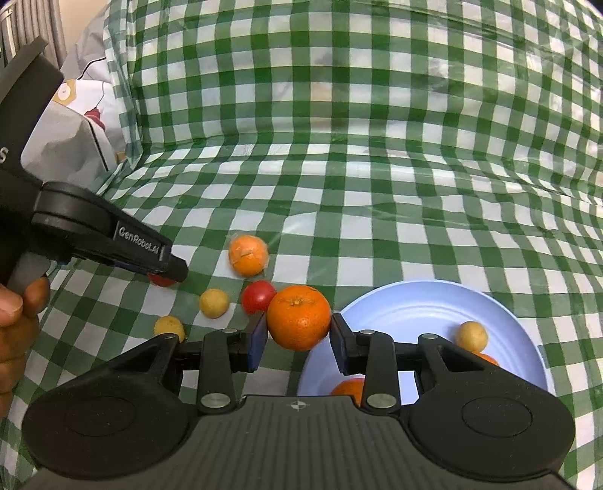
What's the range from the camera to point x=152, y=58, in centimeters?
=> ~36 centimeters
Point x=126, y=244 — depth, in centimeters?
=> ~12 centimeters
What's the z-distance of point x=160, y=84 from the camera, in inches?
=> ~15 inches
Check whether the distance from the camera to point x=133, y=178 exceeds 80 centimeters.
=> no
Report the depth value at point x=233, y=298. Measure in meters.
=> ~0.25 meters
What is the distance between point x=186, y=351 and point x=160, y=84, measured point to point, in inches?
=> ~19 inches
